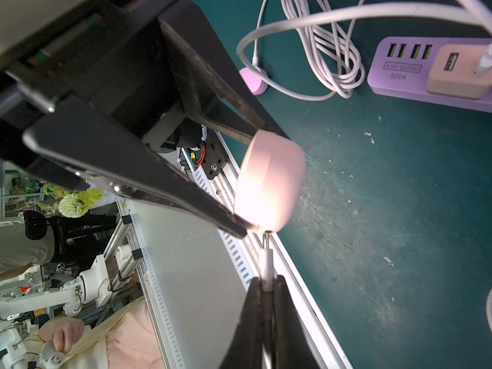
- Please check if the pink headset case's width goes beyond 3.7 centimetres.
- No.
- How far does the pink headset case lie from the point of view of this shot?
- 8.3 centimetres.
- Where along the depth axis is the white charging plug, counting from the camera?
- 9.1 centimetres.
